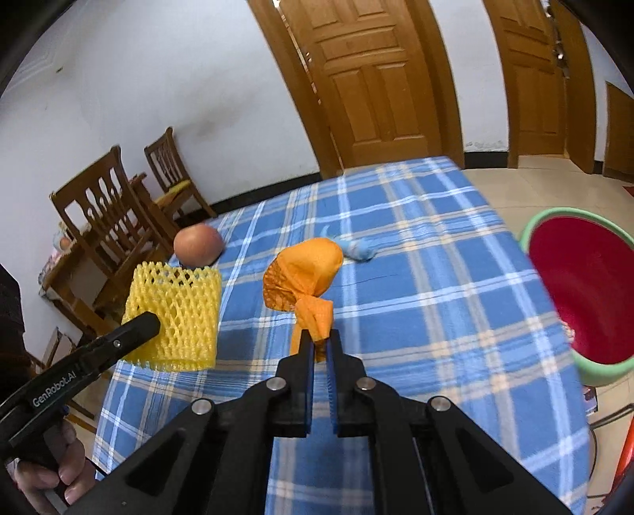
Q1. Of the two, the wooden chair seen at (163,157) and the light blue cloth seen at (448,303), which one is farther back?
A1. The wooden chair.

